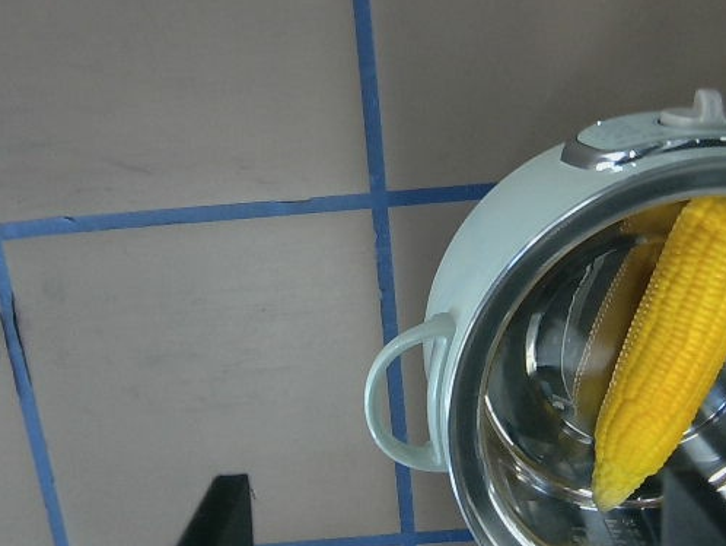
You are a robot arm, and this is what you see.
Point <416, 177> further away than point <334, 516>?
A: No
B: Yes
A

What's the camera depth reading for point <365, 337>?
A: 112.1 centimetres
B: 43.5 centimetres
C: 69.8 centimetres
B

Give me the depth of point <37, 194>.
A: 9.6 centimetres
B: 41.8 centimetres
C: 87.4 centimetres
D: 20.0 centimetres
B

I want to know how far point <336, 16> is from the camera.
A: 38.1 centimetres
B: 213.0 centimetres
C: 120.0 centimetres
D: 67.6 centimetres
A

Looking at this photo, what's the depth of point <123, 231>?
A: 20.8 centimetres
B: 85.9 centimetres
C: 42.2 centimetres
C

